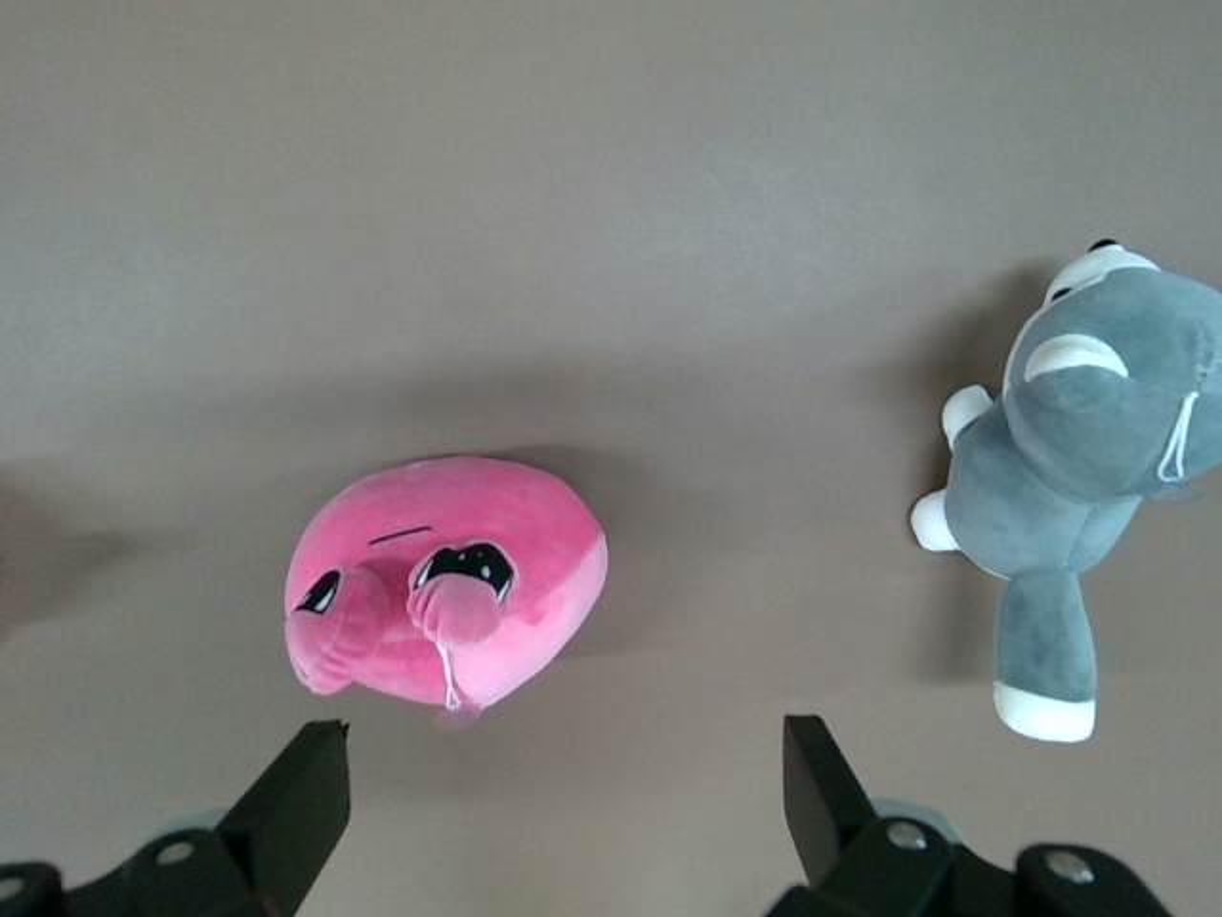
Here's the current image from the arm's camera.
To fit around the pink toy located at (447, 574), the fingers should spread 168 mm.
